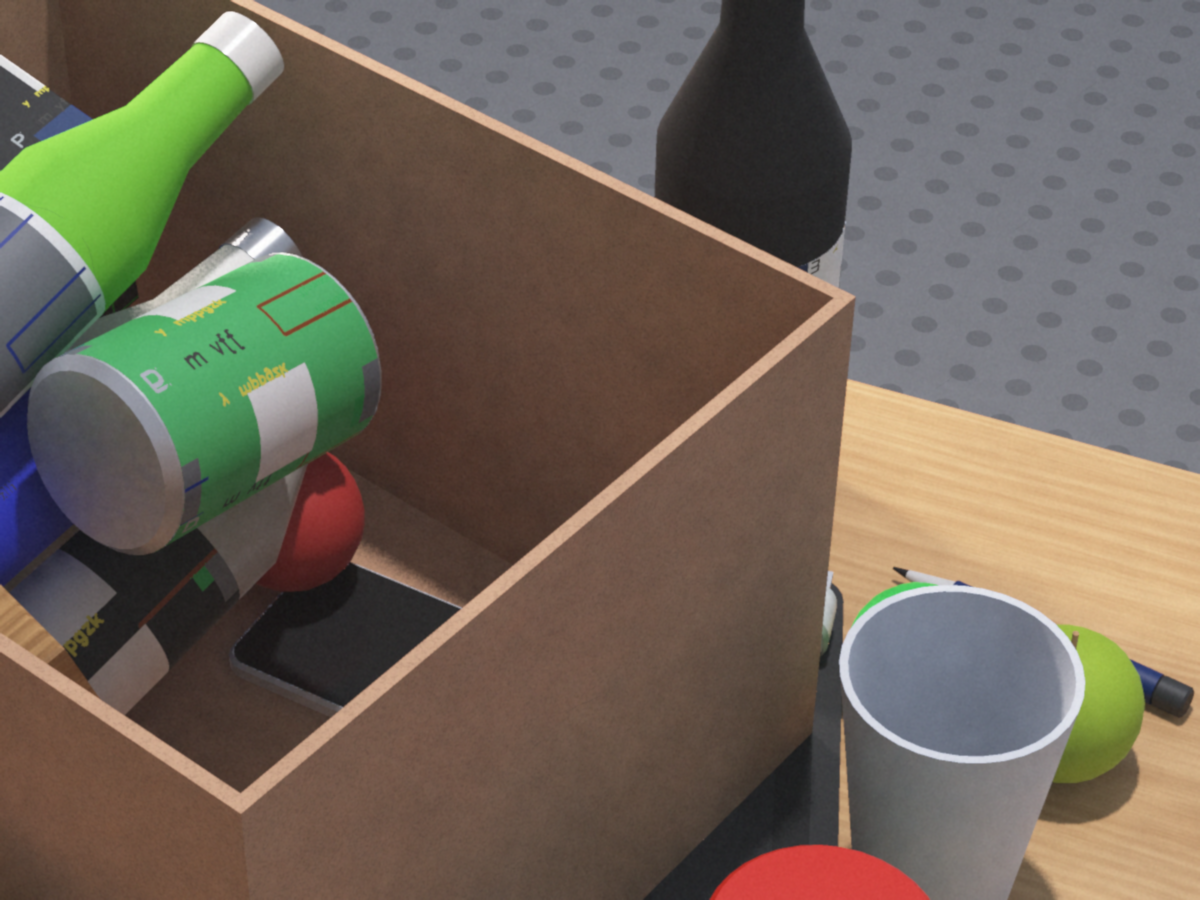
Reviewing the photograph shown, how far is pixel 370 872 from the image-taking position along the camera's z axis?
86.4cm

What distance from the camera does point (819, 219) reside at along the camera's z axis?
1083 mm

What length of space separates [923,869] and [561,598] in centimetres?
20.6

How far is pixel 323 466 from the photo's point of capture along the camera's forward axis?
3.676 ft

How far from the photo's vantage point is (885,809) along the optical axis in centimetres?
99.7

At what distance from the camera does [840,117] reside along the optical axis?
1.08 metres

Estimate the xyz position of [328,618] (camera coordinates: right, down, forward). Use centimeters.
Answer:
(-10.9, 6.8, 113.7)

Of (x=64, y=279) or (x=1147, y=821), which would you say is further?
(x=1147, y=821)

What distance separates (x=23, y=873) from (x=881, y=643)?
0.32 metres

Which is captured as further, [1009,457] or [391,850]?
[1009,457]

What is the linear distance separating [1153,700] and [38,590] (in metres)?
0.44

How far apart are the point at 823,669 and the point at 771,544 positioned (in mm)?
151

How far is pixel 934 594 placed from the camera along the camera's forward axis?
1.02 m

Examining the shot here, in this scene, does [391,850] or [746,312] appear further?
[746,312]

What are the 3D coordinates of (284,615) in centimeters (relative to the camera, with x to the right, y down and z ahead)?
(-12.7, 6.7, 113.7)

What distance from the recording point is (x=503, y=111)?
102.29 inches

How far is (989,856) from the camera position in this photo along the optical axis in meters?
1.01
